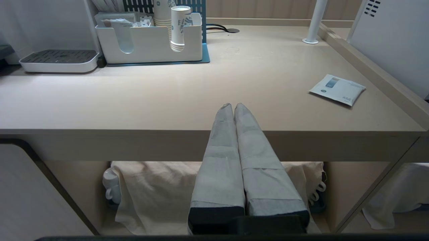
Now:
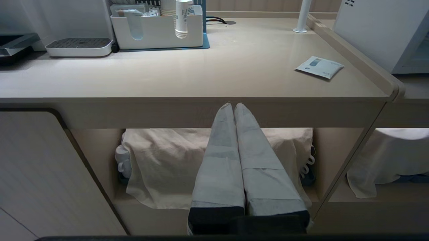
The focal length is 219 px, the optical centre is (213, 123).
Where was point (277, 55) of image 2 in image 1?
[287, 72]
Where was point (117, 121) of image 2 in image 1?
[101, 153]
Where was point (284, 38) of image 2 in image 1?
[294, 50]
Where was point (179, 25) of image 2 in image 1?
[175, 37]
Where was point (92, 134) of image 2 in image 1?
[74, 160]
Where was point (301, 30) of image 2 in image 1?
[312, 41]
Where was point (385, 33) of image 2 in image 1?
[417, 51]
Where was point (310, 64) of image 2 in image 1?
[326, 85]
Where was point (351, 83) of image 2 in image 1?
[376, 111]
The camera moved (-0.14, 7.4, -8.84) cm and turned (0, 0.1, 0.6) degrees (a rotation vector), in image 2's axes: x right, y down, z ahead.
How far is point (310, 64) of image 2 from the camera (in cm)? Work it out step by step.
Match in image 1: (326, 85)
Lens distortion: small
With the camera's turn undone = (326, 85) rotated by (0, -0.1, -0.6) degrees = (325, 84)
Disparity in y = 84 - 64 = 20 px
Pixels from centre = 84 - 123 = -39 px
Depth = (focal length × move down - pixels from centre × move ahead) / disparity = (219 × 7.4 - (-39) × (-8.84)) / 20 = (1620.6 - 344.76) / 20 = 1275.84 / 20 = 63.8 cm
